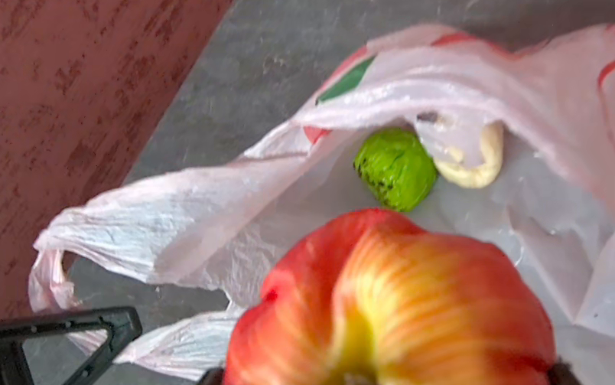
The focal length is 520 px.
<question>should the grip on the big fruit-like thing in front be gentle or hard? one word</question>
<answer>gentle</answer>
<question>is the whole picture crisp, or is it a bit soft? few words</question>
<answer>a bit soft and smeary</answer>
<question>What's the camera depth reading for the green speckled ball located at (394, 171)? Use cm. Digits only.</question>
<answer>45.2</answer>
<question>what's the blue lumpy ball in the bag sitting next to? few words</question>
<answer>it's green, next to a pale curved piece</answer>
